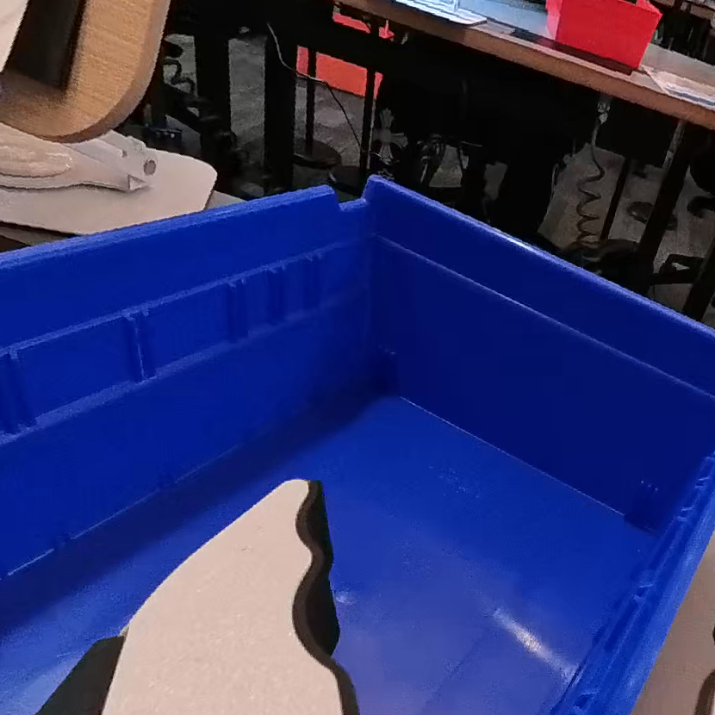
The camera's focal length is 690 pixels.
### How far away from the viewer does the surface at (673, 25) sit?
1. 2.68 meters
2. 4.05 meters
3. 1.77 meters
1

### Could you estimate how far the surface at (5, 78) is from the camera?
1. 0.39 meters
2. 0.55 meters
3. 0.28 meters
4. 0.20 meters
1

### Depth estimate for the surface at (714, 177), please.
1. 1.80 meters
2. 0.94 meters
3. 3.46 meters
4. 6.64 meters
1

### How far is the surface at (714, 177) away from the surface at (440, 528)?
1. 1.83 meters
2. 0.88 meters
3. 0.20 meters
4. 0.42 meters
1

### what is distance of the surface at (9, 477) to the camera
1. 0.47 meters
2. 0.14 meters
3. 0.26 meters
3

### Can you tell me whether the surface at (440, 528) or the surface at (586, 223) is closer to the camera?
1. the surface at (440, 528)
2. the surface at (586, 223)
1

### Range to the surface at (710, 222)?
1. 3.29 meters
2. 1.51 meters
1

